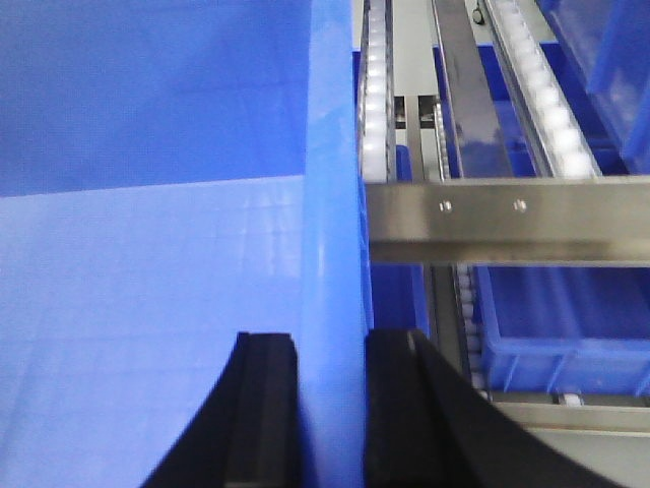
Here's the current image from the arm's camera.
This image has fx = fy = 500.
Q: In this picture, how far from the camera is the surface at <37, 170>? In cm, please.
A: About 33.0 centimetres from the camera.
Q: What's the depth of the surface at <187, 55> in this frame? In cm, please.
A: It's about 26.2 centimetres away.
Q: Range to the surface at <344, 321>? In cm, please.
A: Around 10.8 centimetres.
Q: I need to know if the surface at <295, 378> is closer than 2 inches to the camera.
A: no
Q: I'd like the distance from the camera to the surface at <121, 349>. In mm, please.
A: Somewhere near 293 millimetres.
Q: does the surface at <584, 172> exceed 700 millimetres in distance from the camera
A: no
